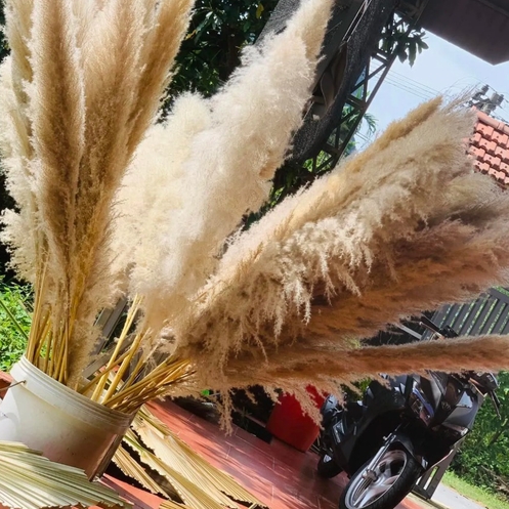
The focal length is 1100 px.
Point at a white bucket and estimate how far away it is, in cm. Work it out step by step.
Position in the image: (58, 421)
Opposite edges: (5, 396), (116, 449)
Apparent size = √((116 - 5)² + (449 - 396)²) = 123 px
Real size ≈ 26.2 cm
Depth = focal length · real size / apparent size = 1100 · 26.2 / 123 = 234.3 cm
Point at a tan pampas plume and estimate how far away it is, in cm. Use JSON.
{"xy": [236, 158], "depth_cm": 223.4}
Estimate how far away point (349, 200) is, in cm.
222.9
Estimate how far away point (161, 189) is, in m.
2.589
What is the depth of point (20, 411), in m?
2.369
